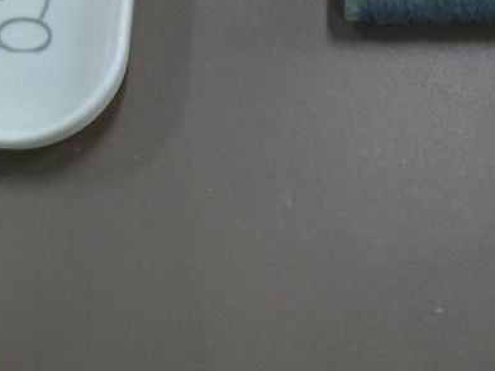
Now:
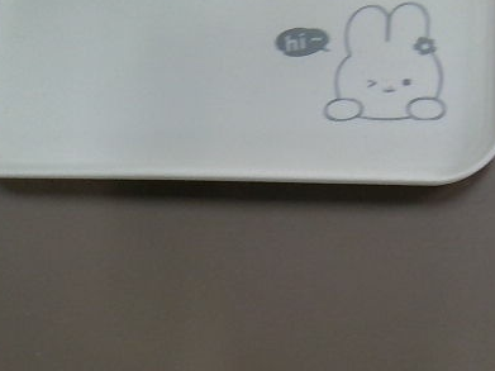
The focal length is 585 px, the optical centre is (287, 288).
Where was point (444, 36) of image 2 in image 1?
out of view
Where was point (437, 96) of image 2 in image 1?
[41, 18]
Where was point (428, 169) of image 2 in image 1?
[17, 123]
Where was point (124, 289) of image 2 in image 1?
out of view
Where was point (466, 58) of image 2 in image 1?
out of view
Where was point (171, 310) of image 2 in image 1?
out of view
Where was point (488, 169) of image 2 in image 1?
[108, 127]
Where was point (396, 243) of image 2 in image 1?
out of view
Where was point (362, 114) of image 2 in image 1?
out of view
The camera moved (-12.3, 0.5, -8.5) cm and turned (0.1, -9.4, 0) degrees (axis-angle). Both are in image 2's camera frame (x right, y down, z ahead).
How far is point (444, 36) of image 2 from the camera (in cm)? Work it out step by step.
In image 1: out of view, so can't triangulate
Depth ≈ 29.3 cm
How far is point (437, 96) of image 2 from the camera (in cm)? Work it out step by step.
In image 1: (41, 18)
Lens distortion: small
Corrected for the turn = (41, 18) rotated by (-0.1, 9.4, 0) degrees = (148, 33)
Disparity in x = 148 − 437 = -289 px
Pixels from centre = 148 − 287 = -139 px
Depth = (focal length × move right − pixels from centre × move ahead) / disparity = (585 × (-12.3) − (-139) × (-8.5)) / (-289) = (-7195.5 − 1181.5) / (-289) = -8377 / (-289) = 29.0 cm
